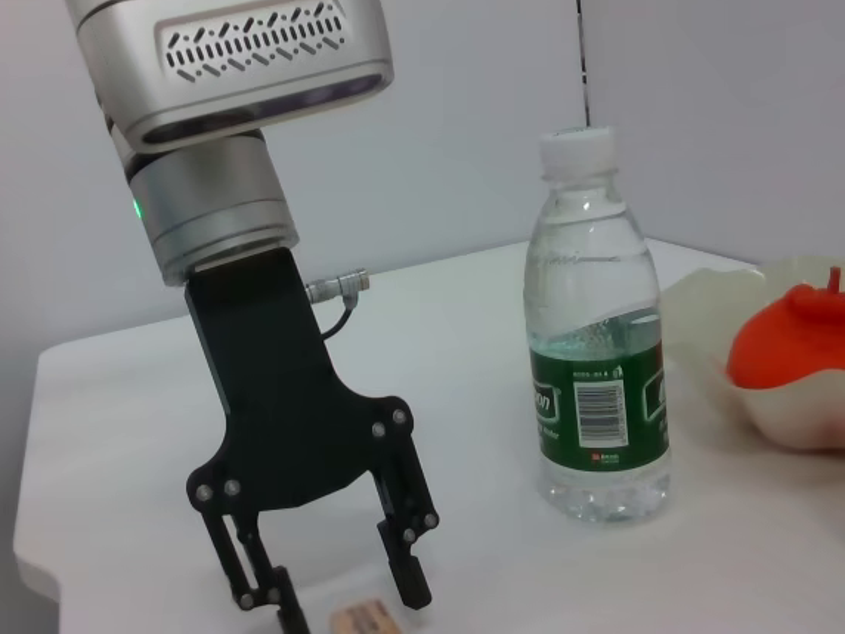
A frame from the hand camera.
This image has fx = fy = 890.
length of the bottle located at (590, 283): 17.7 centimeters.
required jaw opening for the bottle located at (590, 283): 5.7 centimeters.
distance camera to the bottle located at (590, 283): 38.8 centimeters.
